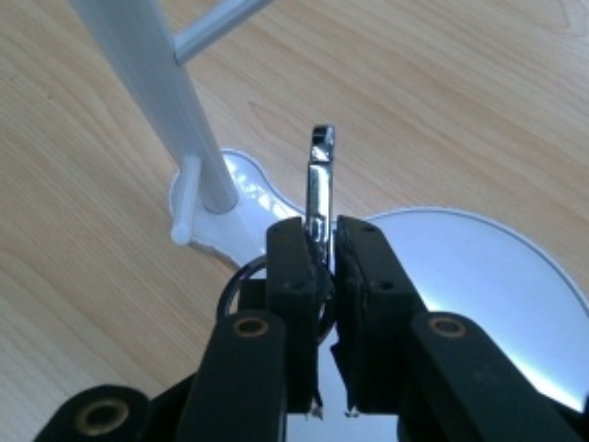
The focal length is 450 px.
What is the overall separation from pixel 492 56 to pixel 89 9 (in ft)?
0.829

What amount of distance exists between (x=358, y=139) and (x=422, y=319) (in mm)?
210

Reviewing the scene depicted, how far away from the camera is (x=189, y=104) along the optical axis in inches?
6.02

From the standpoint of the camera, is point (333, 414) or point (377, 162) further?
point (377, 162)

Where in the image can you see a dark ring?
[242,281]

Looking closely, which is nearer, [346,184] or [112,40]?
[112,40]

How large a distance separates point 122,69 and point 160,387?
0.172 m

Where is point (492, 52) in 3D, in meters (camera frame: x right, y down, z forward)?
(0.124, -0.105, 0.284)

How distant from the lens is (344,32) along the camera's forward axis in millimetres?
293

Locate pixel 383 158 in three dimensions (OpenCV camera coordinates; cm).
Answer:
(5.2, -3.7, 26.8)

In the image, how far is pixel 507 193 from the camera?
0.851 feet

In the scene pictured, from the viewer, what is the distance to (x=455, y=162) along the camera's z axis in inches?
10.47

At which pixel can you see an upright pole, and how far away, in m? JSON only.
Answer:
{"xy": [145, 75], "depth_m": 0.131}

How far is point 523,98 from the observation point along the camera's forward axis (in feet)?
0.902

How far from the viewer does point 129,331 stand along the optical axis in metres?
0.245

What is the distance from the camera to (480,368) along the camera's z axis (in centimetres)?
6.1

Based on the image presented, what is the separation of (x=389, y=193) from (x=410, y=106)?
0.058m

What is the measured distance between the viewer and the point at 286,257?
89 mm

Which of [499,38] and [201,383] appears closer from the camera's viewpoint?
[201,383]
